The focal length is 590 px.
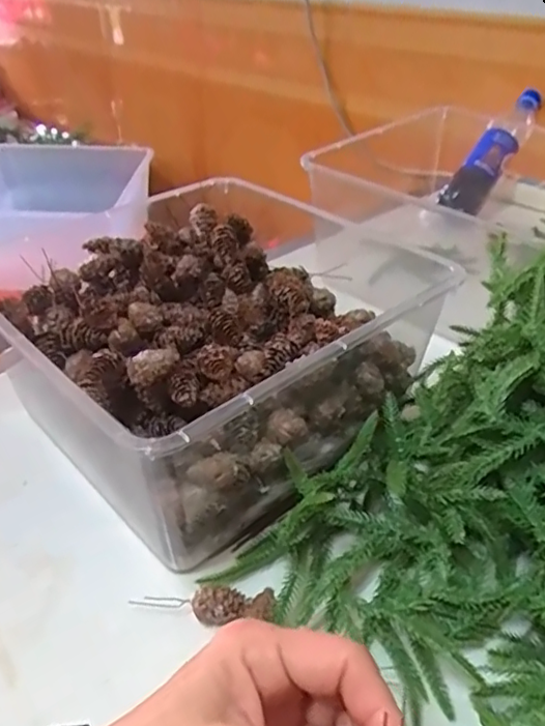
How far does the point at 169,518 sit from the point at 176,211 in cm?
33.8

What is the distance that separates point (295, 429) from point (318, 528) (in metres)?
0.08

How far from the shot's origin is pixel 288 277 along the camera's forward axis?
0.51 meters

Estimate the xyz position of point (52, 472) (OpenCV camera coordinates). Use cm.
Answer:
(-17.5, 8.7, 46.9)

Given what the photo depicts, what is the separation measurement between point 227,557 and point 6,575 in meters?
0.15

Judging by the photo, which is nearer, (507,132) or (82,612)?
(82,612)

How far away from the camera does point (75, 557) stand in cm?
40.2

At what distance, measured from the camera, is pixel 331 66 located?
3.751 ft

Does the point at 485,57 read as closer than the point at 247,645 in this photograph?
No

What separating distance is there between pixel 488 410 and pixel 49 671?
31.3cm

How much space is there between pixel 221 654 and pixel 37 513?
0.26 metres

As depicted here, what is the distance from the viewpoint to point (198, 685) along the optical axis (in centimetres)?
22.1

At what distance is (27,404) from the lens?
1.736 feet

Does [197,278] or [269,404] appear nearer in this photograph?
[269,404]

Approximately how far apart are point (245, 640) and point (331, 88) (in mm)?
1134

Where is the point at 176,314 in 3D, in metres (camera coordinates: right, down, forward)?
(-0.076, -0.039, 0.472)

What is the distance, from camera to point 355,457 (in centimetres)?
41.0

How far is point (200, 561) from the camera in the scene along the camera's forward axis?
407 mm

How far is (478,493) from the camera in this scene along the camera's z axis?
0.36 m

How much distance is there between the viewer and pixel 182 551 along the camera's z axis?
39.4 cm

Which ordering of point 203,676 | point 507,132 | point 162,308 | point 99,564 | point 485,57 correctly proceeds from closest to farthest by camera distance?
point 203,676 < point 99,564 < point 162,308 < point 507,132 < point 485,57

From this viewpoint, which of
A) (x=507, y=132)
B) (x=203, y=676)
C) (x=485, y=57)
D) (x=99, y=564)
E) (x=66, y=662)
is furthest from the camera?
(x=485, y=57)

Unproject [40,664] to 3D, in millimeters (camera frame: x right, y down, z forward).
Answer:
(-138, 179, 353)
